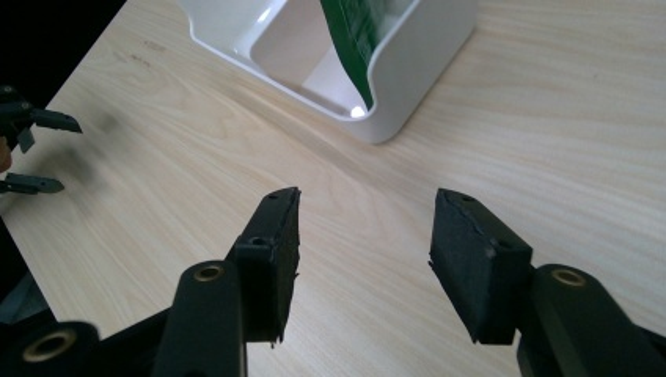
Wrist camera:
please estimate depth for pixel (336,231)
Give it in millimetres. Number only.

245

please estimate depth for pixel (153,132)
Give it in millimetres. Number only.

370

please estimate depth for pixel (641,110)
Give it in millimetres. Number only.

196

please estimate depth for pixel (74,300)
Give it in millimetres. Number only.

329

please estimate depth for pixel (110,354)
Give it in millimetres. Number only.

58

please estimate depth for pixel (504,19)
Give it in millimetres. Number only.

250

